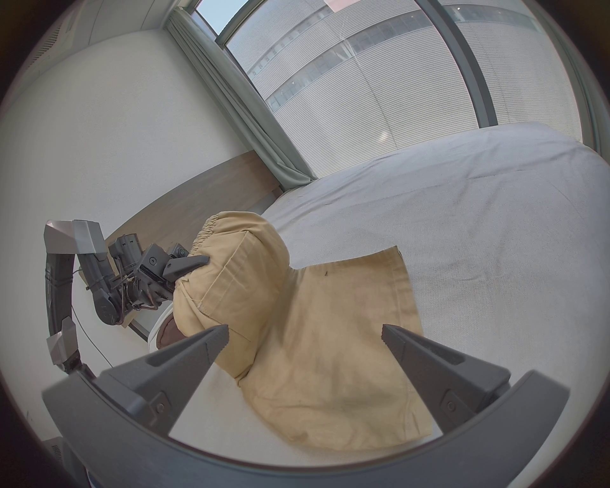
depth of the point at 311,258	15.3 in
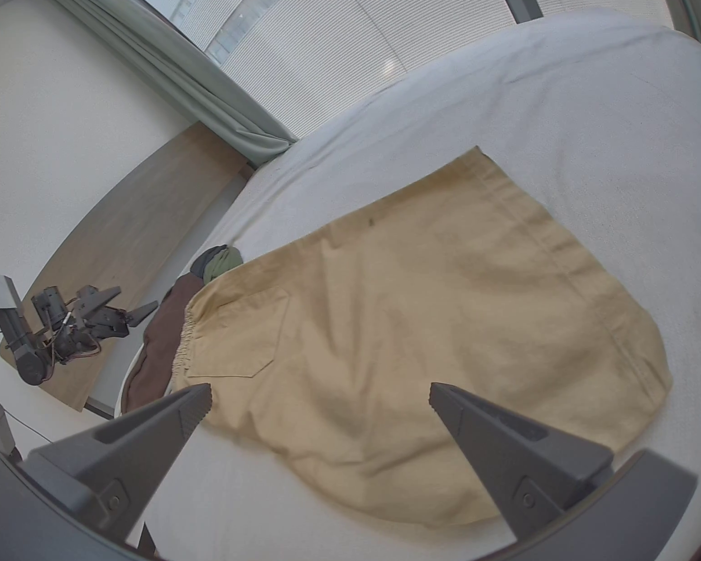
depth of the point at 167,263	32.5 in
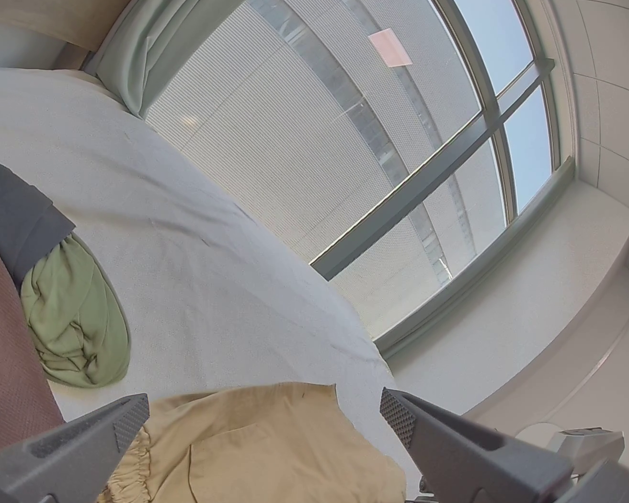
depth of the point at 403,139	54.6 in
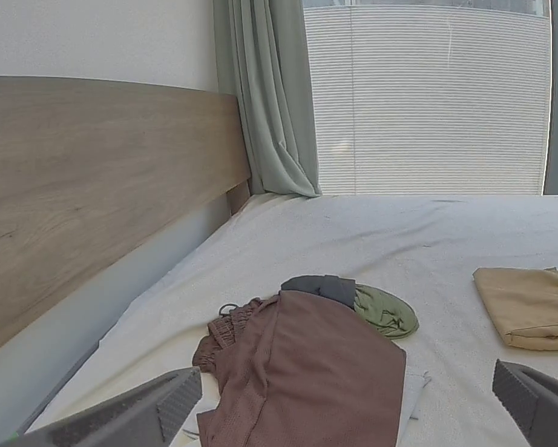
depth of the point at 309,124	53.4 in
